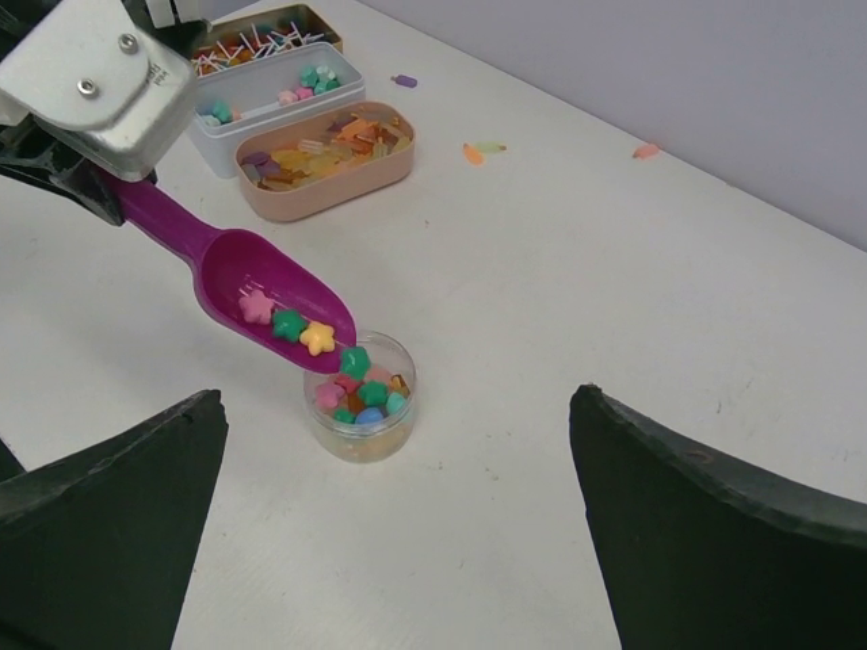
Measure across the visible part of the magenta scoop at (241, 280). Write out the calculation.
True size ≈ 15.7 cm
Edge pixels: (122, 209), (351, 346)
Size in pixels = √((351 − 122)² + (346 − 209)²) = 267 px
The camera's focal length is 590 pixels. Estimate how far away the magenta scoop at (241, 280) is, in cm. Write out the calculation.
Distance from the camera = focal length × true size ÷ size in pixels = 590 × 15.7 ÷ 267 = 34.7 cm
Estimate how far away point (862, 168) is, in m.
0.572
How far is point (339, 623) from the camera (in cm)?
38.0
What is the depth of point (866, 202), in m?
0.585
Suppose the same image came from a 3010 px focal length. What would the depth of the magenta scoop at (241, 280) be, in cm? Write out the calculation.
Distance from the camera = focal length × true size ÷ size in pixels = 3010 × 15.7 ÷ 267 = 177.0 cm
